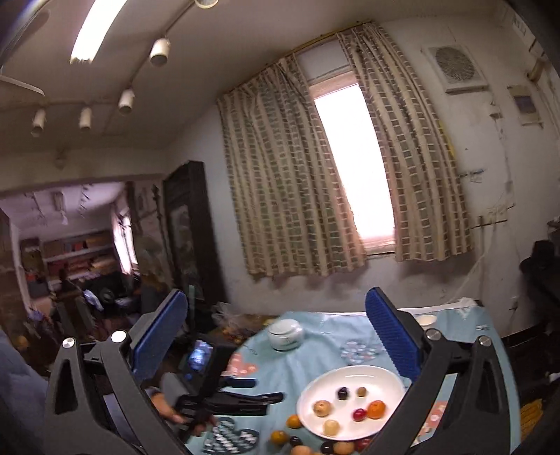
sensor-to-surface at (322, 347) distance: 66.5 cm
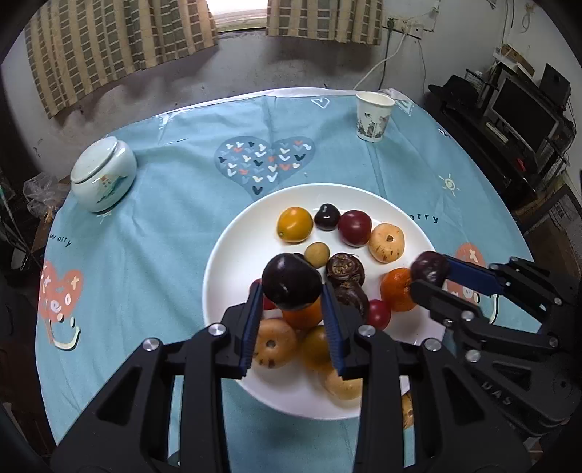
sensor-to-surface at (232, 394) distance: 17.1 cm
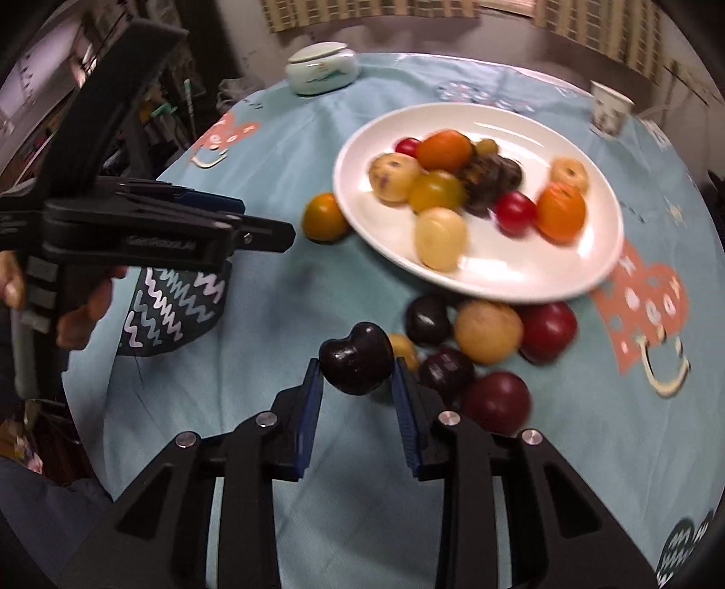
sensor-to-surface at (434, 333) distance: 15.5 cm
